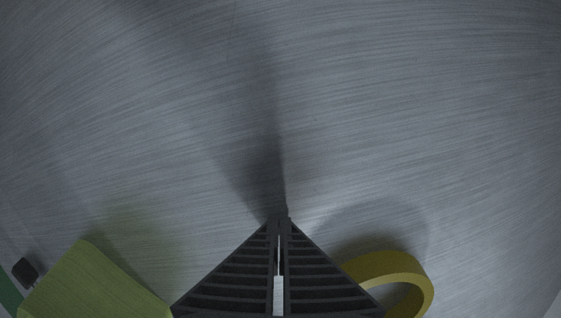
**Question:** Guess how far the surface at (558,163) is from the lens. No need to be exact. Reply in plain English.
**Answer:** The surface at (558,163) has a depth from the camera of 14 centimetres.

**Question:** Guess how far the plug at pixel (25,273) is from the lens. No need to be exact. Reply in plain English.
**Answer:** The plug at pixel (25,273) has a depth from the camera of 17 centimetres.

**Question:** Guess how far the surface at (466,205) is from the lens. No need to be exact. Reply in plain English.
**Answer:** The surface at (466,205) has a depth from the camera of 15 centimetres.

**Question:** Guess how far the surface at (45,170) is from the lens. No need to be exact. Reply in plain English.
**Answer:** The surface at (45,170) has a depth from the camera of 14 centimetres.

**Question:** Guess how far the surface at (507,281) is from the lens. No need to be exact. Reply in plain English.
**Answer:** The surface at (507,281) has a depth from the camera of 19 centimetres.

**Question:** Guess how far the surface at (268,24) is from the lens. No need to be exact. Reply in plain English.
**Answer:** The surface at (268,24) has a depth from the camera of 12 centimetres.

